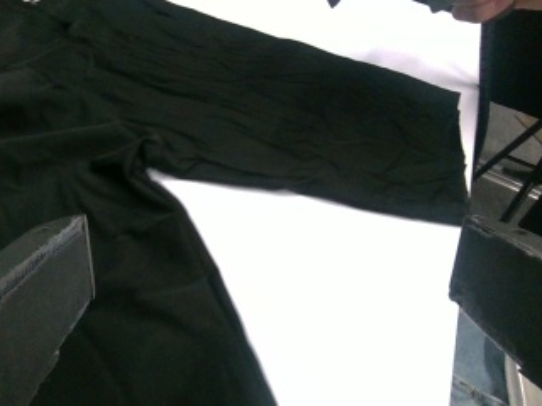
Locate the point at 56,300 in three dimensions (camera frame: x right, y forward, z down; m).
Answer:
(-0.043, 0.069, 0.019)

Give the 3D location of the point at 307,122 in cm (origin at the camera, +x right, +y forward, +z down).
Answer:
(3.0, 31.5, -6.8)

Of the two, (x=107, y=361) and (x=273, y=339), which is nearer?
(x=107, y=361)

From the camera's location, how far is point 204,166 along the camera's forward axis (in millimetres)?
260

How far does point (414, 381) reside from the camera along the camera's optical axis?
0.206 meters

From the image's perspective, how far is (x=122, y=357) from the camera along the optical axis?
0.587 ft

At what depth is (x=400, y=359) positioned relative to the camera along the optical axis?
0.211 m

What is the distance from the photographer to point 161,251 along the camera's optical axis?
217mm

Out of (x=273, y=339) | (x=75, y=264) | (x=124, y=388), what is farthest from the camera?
(x=273, y=339)

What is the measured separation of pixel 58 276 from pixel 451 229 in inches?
10.57

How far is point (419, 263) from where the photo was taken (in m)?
0.253

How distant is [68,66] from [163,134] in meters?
0.113

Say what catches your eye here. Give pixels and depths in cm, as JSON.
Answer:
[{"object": "shorts", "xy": [261, 109], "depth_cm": 31.4}]

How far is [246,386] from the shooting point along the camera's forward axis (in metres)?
0.185

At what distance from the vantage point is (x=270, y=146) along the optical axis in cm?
28.8

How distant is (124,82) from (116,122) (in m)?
0.055

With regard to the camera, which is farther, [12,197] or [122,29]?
[122,29]

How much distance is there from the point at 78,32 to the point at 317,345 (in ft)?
1.106
